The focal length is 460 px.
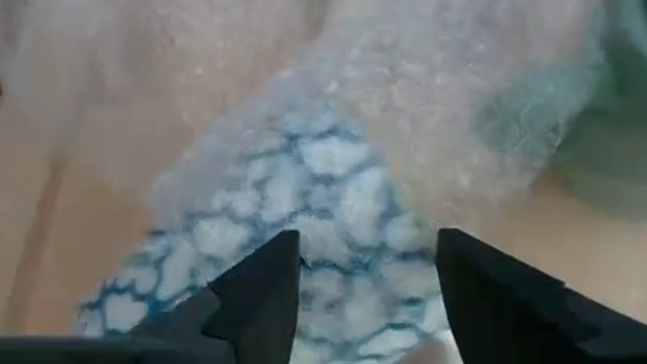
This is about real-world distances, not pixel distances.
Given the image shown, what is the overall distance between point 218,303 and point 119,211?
0.168 m

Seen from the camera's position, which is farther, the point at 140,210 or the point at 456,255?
the point at 140,210

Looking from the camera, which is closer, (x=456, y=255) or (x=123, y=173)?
(x=456, y=255)

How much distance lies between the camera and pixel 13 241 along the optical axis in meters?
0.218

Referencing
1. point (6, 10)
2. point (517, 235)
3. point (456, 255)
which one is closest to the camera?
point (456, 255)

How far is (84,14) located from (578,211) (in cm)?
26.7

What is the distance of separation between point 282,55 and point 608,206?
6.21 inches

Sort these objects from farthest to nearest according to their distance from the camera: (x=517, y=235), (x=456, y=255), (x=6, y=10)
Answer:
(x=6, y=10)
(x=517, y=235)
(x=456, y=255)

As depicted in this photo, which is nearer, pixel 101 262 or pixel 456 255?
pixel 456 255

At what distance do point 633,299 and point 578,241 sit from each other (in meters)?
0.029

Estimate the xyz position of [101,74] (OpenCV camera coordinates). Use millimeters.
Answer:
(-117, -57, 237)

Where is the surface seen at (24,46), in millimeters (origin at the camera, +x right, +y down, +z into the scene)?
(-166, -75, 248)

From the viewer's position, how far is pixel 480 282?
8.1 cm

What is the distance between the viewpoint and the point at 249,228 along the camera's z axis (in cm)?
11.7

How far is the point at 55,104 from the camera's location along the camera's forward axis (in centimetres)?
23.6

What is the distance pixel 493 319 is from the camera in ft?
0.254

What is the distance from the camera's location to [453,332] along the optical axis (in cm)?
9.5

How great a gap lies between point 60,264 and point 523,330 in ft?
0.693

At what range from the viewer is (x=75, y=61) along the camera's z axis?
24.1 centimetres

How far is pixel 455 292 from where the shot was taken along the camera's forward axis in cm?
9.3

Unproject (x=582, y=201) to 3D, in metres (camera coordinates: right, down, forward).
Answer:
(0.108, 0.008, 0.192)

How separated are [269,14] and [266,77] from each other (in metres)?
0.036

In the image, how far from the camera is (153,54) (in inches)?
9.31
